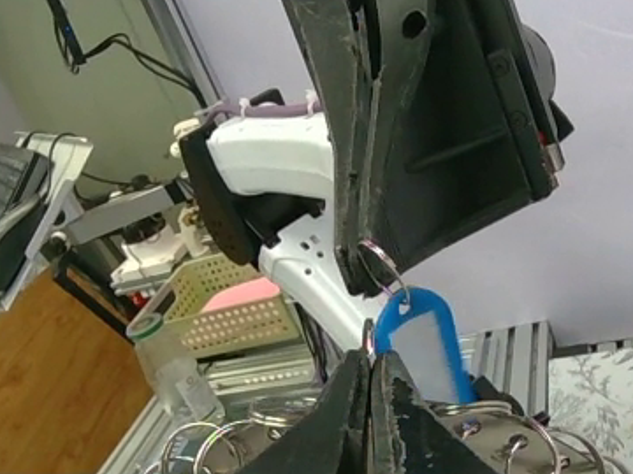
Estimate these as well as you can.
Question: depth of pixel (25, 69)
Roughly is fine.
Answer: 2632 mm

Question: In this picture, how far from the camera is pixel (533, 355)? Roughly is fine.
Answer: 775 mm

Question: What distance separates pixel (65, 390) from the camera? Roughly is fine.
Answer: 2316 mm

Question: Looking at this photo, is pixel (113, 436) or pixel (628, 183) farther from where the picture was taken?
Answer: Pixel (113, 436)

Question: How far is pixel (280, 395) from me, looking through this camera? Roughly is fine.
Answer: 935 mm

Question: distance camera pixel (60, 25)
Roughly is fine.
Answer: 631 mm

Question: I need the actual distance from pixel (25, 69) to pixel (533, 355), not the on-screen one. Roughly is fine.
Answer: 2389 mm

